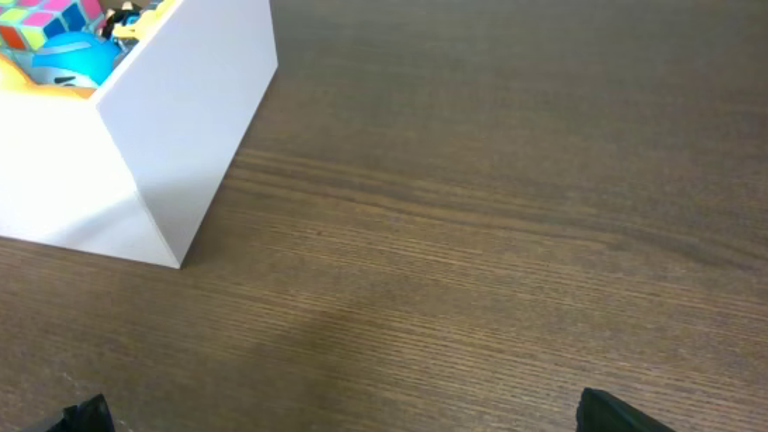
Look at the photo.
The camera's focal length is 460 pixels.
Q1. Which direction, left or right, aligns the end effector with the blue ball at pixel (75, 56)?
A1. Left, no doubt.

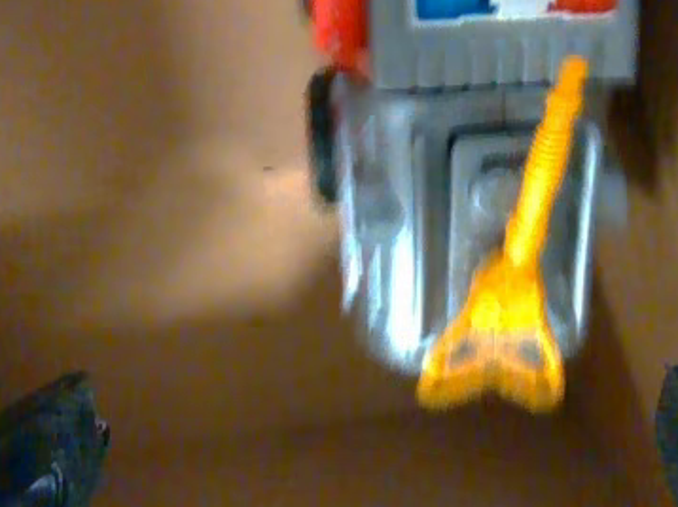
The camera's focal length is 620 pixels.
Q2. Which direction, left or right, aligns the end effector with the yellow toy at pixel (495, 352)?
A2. Right, no doubt.

